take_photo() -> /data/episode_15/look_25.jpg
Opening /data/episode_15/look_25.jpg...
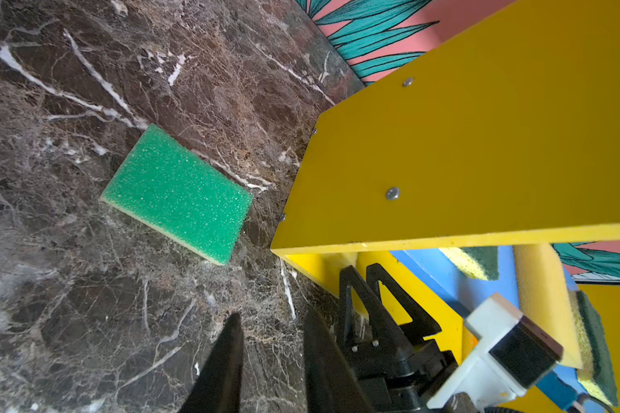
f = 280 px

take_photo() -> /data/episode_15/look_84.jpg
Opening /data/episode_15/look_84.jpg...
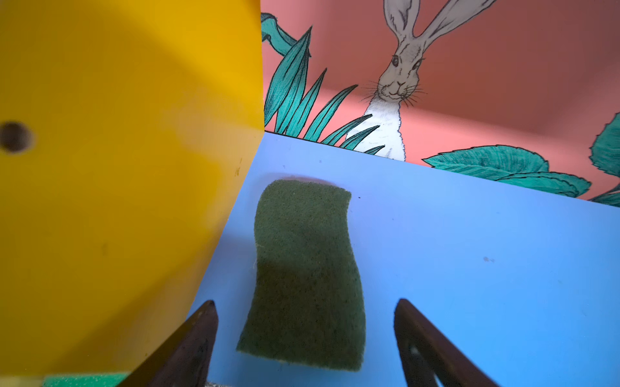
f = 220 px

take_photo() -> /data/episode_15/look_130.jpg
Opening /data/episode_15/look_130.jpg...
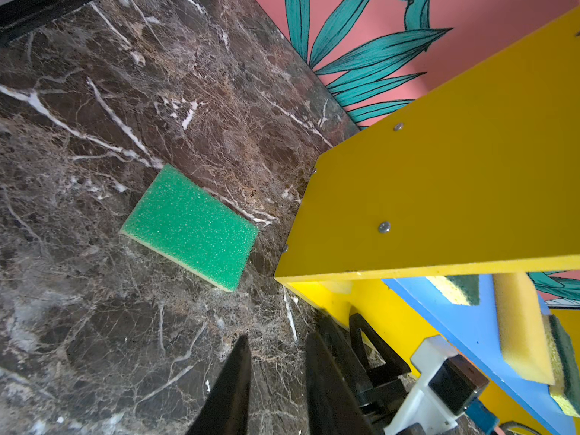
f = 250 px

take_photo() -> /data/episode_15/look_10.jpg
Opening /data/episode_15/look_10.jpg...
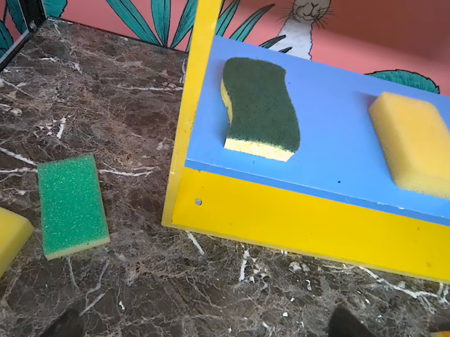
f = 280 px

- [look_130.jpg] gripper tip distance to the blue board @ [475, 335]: 27.0 cm
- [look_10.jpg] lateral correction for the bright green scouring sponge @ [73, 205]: left
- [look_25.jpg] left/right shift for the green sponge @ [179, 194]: 7.6 cm to the left
